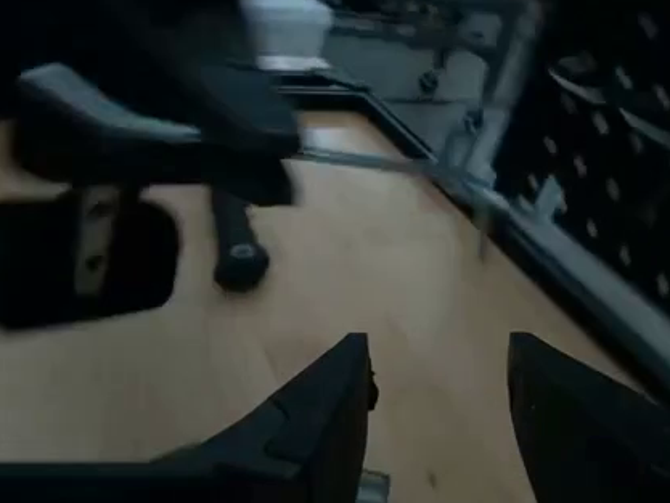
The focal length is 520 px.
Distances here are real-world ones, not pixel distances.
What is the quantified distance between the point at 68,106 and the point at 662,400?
338mm

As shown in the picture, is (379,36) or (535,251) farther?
(379,36)

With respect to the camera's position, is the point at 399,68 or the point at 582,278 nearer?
the point at 582,278

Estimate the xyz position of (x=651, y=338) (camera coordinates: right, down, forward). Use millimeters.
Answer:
(207, 57, 320)

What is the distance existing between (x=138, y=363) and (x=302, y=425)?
232 mm

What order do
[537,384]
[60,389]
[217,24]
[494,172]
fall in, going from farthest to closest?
[494,172] → [60,389] → [217,24] → [537,384]

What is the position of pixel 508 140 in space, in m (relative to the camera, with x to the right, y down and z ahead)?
(0.144, -0.092, 0.421)

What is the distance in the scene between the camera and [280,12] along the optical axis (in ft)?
5.974

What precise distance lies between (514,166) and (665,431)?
0.385m

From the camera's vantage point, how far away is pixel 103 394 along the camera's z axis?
259 mm

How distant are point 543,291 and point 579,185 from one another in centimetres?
8.2

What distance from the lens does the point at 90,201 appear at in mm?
172

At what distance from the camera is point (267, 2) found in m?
1.848

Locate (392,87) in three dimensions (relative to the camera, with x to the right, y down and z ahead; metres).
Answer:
(0.388, -1.078, 3.432)

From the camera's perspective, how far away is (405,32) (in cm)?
287.1

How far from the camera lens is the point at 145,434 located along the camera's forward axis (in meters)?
0.244

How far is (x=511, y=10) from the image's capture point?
262.4cm

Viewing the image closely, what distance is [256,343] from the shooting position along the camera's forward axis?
0.980ft

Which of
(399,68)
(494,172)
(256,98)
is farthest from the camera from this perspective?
(399,68)

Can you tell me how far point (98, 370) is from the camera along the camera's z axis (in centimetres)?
27.0

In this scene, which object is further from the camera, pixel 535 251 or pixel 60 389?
pixel 535 251

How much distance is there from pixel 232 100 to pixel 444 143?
1.375 ft

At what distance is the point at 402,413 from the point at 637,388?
0.525 ft
